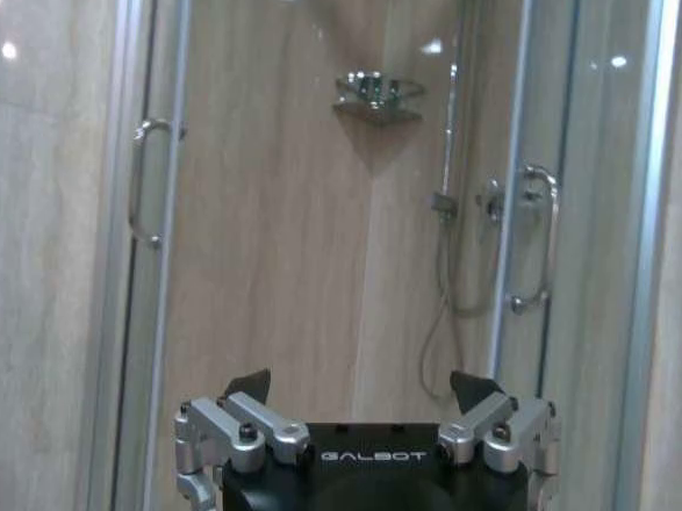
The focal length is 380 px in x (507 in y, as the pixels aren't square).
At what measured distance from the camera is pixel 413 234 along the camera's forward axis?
124.9 cm

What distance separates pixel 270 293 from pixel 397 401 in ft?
1.630

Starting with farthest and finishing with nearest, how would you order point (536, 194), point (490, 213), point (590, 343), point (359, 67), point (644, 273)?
point (359, 67), point (490, 213), point (536, 194), point (590, 343), point (644, 273)

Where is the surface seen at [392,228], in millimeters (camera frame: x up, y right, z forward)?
(74, 182, 1330)

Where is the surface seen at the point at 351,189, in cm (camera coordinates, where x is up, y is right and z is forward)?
(17.9, 3.9, 136.4)

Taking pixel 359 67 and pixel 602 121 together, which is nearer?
pixel 602 121

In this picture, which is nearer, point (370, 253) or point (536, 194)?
point (536, 194)

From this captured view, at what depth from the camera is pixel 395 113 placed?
130.2 centimetres

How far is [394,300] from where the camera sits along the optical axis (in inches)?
50.80

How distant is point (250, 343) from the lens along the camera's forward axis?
3.840 ft

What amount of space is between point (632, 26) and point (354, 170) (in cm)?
81.7

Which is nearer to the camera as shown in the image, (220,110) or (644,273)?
(644,273)

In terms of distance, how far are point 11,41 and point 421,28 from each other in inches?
44.25

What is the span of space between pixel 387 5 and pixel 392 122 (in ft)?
1.146

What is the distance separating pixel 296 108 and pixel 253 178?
0.230 meters

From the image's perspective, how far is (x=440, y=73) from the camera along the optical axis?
3.948 feet

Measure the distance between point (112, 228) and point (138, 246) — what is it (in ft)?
1.248

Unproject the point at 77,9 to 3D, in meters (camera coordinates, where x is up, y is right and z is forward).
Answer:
(0.427, -0.611, 0.870)

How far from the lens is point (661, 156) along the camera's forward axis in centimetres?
63.7

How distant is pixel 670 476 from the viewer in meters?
0.702

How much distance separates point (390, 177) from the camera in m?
1.360

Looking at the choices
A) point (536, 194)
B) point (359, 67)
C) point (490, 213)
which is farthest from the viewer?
point (359, 67)

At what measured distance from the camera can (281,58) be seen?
1.179 m
